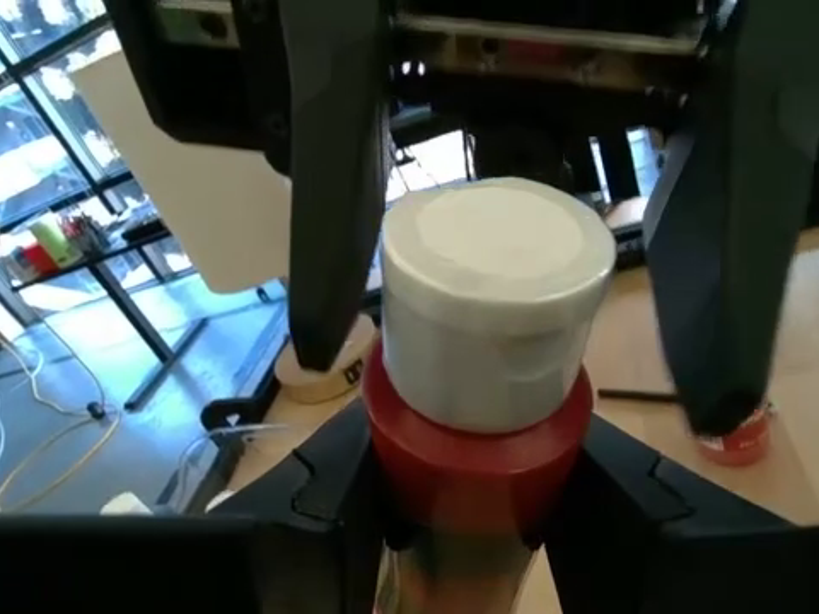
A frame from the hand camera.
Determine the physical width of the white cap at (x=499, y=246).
Around 2.3 cm.
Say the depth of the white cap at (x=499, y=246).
Around 6.2 cm.
